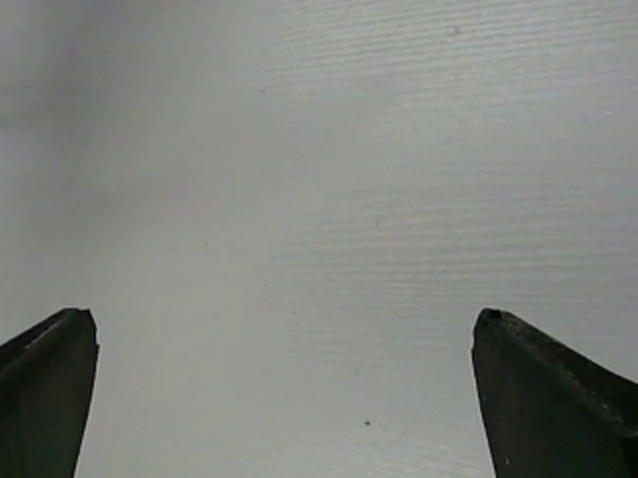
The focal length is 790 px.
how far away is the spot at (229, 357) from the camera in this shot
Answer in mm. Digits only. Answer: 408
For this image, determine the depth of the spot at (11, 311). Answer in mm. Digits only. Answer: 507
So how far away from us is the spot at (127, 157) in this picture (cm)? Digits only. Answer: 44.0
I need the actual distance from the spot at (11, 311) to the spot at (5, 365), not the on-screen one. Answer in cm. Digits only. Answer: 42.8
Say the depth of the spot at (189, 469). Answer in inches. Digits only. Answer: 16.8
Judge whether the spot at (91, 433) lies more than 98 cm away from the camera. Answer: No
